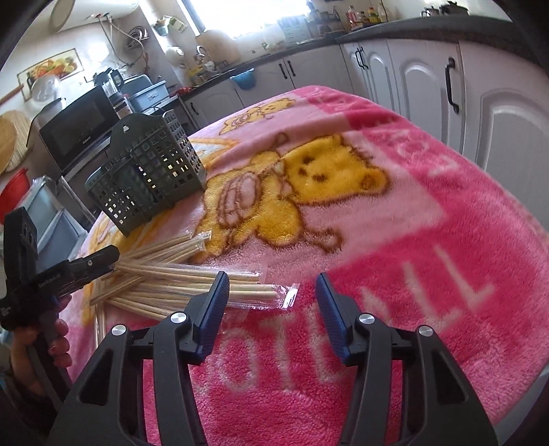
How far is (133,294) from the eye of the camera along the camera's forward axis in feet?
0.60

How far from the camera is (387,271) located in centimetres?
11.5

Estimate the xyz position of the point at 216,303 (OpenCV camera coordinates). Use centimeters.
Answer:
(-2.7, 3.8, 9.5)

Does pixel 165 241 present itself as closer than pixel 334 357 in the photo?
No

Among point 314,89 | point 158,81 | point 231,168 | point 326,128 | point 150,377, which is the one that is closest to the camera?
point 150,377

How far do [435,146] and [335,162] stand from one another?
0.12 m

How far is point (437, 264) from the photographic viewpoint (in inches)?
3.96

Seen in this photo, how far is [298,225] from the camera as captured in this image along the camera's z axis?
171mm

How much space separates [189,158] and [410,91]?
66.6 cm

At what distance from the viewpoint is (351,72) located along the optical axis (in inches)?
40.81

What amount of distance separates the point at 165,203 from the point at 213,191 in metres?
0.09

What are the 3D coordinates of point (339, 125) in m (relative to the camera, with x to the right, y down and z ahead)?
(0.094, -0.141, 0.262)

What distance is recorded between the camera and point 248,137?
37.2 centimetres

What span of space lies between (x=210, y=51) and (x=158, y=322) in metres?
2.21

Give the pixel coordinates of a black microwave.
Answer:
(82,130)

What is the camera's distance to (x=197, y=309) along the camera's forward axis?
85mm

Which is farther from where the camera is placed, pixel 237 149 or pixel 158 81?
pixel 158 81

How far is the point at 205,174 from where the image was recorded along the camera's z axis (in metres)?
0.31
